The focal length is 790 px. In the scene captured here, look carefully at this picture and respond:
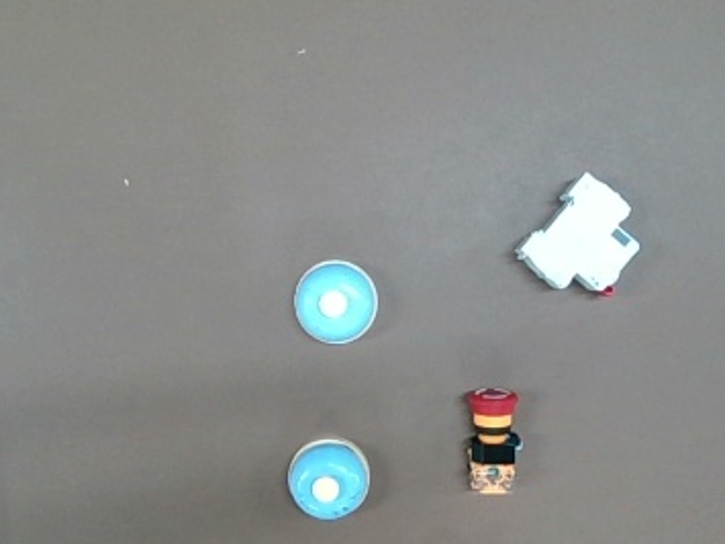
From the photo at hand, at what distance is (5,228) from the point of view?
630mm

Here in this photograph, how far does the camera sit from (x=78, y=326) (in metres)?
0.627

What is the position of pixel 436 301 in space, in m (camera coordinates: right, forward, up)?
(0.057, 0.614, -0.024)

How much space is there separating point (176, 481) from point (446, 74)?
1.248ft

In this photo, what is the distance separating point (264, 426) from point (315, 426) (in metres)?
0.041

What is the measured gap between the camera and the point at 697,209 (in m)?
0.604

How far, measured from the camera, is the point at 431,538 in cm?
61.3

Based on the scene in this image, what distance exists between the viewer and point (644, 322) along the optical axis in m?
0.606

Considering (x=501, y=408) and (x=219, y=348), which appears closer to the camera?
(x=501, y=408)

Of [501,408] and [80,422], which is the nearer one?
[501,408]

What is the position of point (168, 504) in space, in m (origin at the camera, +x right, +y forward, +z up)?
(-0.156, 0.623, -0.187)

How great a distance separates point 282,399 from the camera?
0.620 metres

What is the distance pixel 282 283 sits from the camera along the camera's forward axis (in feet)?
2.035

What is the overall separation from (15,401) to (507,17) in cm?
48.5

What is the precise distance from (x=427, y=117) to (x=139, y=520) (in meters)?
0.391

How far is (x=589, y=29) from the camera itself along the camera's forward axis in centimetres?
60.9

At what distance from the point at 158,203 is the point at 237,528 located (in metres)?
0.264

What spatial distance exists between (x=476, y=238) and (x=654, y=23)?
0.206 metres

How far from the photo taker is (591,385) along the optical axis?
0.608m

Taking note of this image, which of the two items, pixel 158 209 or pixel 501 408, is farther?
pixel 158 209

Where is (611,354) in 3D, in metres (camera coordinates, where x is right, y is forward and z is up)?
(0.194, 0.607, -0.065)
